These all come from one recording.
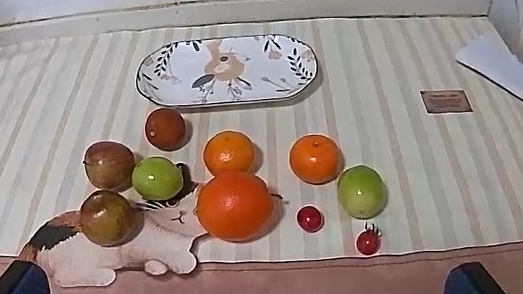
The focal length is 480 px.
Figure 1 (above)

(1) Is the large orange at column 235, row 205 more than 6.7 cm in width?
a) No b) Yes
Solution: b
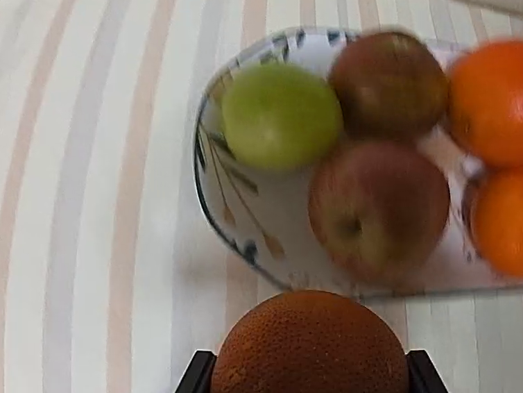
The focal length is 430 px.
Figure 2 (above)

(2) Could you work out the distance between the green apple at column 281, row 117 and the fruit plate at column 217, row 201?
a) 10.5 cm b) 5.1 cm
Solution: b
